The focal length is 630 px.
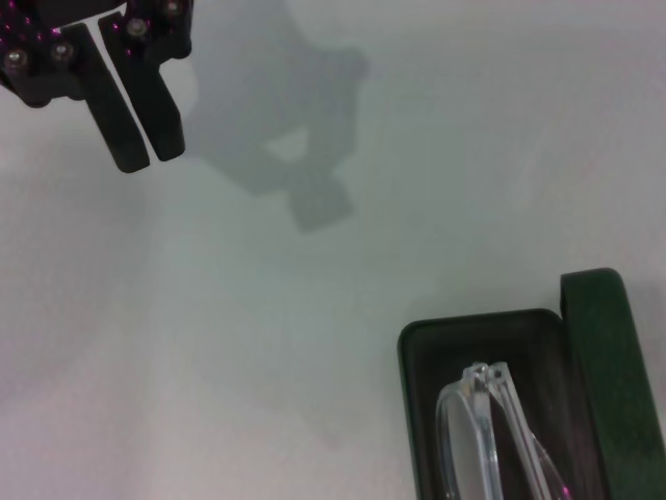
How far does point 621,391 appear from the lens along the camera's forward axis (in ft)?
0.581

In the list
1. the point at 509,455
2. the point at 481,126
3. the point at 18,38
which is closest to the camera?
the point at 18,38

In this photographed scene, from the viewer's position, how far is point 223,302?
27.1cm

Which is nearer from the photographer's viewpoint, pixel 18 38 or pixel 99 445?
pixel 18 38

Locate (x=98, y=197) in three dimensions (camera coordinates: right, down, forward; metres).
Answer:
(-0.108, -0.025, 0.285)

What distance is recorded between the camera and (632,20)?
0.967 ft

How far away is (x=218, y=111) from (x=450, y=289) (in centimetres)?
13.3

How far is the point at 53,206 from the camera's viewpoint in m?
0.284

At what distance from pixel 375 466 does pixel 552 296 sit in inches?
3.99

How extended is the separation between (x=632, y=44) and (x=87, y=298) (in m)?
0.269

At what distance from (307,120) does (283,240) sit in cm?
5.8

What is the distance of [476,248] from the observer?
0.272 meters

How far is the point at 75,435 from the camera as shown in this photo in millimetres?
258

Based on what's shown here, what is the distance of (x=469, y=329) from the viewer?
25.2 cm

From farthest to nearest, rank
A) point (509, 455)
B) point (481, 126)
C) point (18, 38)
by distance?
point (481, 126) → point (509, 455) → point (18, 38)

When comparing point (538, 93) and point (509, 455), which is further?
point (538, 93)

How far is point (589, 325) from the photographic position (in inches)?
7.34

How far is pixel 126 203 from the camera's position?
28.4 cm

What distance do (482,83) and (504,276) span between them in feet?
0.297

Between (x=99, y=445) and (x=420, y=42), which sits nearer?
(x=99, y=445)

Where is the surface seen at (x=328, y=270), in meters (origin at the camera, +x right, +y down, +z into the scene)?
(-0.005, 0.008, 0.273)

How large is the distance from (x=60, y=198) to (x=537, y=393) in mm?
220

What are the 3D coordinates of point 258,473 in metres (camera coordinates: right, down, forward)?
(-0.032, 0.088, 0.253)
